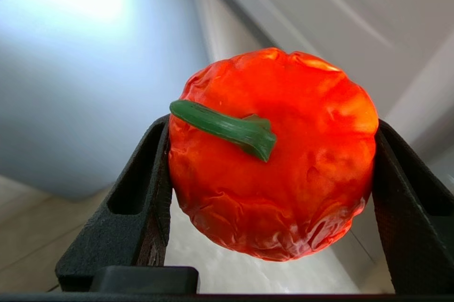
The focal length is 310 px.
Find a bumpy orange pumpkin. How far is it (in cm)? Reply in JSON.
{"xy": [272, 155], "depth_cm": 8.6}
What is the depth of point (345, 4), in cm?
18.5
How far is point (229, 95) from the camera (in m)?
0.09
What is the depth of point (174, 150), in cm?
9.4
